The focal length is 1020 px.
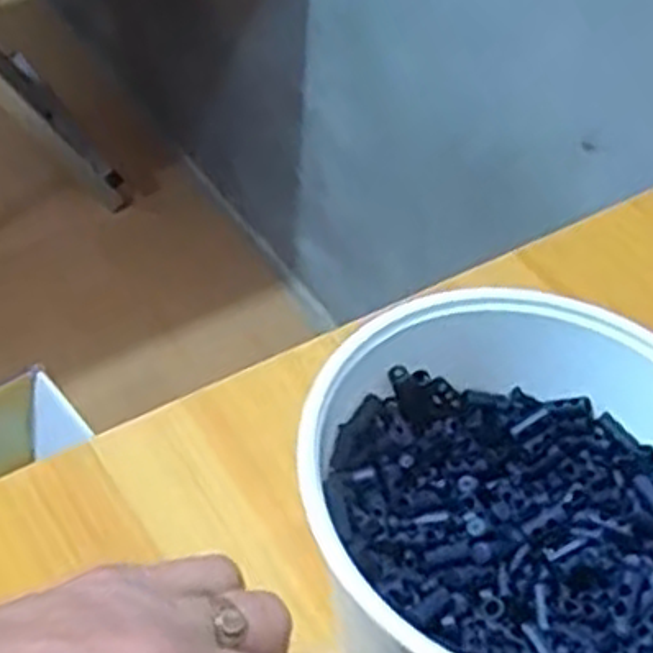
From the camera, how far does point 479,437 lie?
44.2 centimetres

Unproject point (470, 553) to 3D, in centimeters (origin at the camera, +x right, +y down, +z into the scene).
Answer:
(5.3, 8.5, 38.2)

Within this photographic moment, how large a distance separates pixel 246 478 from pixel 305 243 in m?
0.660

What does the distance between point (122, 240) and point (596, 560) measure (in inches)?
39.47

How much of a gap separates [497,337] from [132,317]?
859 millimetres

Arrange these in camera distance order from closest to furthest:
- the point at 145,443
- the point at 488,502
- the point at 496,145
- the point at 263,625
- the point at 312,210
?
the point at 263,625 → the point at 488,502 → the point at 145,443 → the point at 496,145 → the point at 312,210

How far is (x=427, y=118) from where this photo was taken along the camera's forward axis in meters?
0.941

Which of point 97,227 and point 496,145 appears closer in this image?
point 496,145

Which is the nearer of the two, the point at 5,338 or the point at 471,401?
the point at 471,401

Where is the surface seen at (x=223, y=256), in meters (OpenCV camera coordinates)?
(-0.130, -0.088, 1.272)

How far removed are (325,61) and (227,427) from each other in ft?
2.098

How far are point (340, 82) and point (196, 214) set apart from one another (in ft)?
1.146

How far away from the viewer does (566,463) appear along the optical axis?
43.6 cm

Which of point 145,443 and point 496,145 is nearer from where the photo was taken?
point 145,443

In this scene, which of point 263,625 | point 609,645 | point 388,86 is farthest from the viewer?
point 388,86

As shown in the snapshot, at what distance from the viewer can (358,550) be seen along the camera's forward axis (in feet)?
1.190

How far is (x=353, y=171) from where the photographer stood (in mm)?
1058

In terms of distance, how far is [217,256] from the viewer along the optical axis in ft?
4.173

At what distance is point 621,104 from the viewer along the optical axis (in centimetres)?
73.4

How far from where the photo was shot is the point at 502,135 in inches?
33.51

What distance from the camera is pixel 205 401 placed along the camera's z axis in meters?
0.508

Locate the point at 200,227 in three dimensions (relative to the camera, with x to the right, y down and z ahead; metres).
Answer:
(-0.163, -0.129, 1.308)

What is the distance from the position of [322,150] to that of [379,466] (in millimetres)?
744
